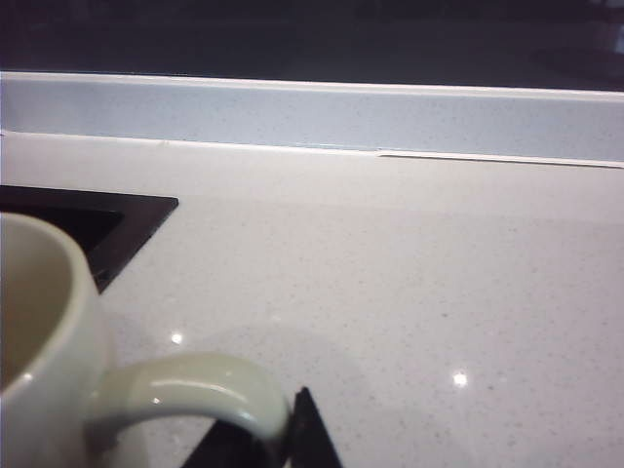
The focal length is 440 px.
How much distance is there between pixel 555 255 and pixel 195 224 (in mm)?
215

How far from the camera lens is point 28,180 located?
1.092 feet

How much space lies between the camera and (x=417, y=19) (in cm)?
34.0

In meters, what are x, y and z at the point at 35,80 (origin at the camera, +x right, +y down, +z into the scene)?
(-0.247, -0.133, 0.389)

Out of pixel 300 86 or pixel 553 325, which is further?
pixel 300 86

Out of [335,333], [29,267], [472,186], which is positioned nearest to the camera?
[29,267]

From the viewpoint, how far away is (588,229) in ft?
0.92

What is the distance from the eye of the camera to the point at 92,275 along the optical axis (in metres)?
0.23

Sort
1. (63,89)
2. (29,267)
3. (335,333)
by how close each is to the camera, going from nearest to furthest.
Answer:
(29,267)
(335,333)
(63,89)

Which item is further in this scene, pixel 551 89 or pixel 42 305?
pixel 551 89

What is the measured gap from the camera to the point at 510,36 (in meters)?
0.34

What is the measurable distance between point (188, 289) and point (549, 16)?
31.9 centimetres

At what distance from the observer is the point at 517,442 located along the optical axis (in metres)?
0.16

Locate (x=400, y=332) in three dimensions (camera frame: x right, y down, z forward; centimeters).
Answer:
(3.8, 4.6, 20.2)

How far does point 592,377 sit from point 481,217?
0.423 ft

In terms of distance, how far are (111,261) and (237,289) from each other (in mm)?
74

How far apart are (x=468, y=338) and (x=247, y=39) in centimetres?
29.3

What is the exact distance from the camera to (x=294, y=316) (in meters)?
0.21

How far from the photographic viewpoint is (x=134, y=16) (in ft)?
1.21

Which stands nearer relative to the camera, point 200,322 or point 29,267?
point 29,267

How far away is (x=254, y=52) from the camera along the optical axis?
369 millimetres

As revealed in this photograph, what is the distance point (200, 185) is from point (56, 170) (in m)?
0.12

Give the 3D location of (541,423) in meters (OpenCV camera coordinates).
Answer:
(0.082, 0.070, 0.164)
